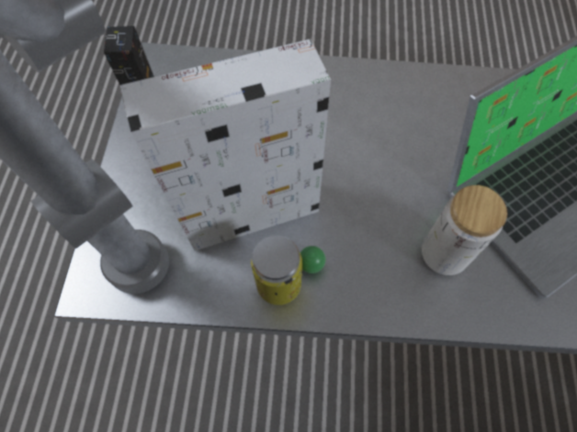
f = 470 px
The box near (235, 139) sits 500 mm from the camera.
Between the laptop near (556, 162) and the jar near (464, 229), the one more in the foreground is the jar.
The ball near (312, 259) lies at roughly 655 mm from the camera.
Of the two, the surface at (390, 356) and the surface at (292, 202), the farther is the surface at (390, 356).
Of the two, the surface at (501, 96) and the surface at (377, 205), the farther is the surface at (377, 205).
The depth of the surface at (218, 190) is 577 mm.
The surface at (531, 288) has a depth from the camera of 667 mm.
The estimated depth of the surface at (575, 49) from the camera is 631 mm.
